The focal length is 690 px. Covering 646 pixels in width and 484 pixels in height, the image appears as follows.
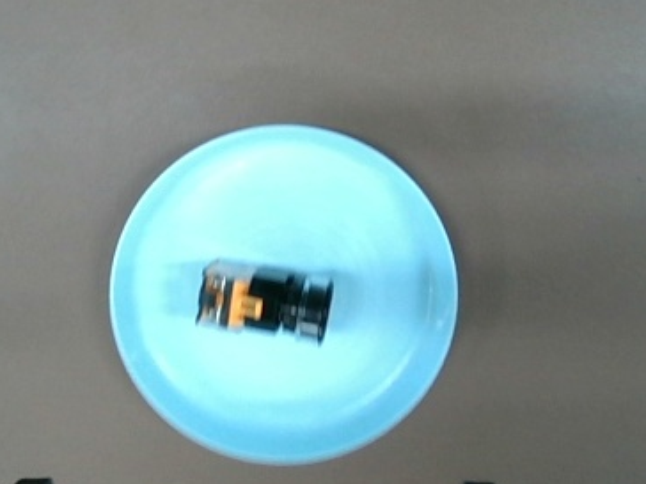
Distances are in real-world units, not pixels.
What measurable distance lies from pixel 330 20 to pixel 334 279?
137 mm

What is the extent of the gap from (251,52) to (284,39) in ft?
0.061

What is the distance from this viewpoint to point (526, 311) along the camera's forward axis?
394 mm

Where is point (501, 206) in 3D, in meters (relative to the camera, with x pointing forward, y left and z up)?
(0.382, -0.098, 0.019)

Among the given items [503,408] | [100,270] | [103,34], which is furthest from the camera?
[503,408]

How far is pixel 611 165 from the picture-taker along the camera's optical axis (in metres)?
0.380

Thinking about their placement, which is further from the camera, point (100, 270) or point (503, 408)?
point (503, 408)

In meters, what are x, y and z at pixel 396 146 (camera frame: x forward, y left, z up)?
(0.373, -0.039, 0.051)

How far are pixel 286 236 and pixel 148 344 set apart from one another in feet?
0.322

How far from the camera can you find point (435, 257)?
1.219ft

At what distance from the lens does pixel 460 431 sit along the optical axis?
40.6cm

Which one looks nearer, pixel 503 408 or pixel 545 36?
pixel 545 36

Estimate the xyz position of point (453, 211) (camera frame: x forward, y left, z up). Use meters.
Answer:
(0.381, -0.071, 0.016)

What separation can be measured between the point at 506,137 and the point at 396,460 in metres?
0.197

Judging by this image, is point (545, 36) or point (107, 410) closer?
point (545, 36)

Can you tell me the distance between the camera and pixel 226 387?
39.0 cm

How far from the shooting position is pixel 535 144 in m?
0.376

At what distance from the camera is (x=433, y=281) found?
37.6 centimetres

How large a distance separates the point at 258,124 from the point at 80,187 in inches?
4.02

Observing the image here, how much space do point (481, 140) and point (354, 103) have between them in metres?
0.072

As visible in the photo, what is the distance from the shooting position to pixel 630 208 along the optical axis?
385 mm

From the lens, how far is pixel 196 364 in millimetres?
385

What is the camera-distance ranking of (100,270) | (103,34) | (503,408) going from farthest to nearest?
(503,408), (100,270), (103,34)
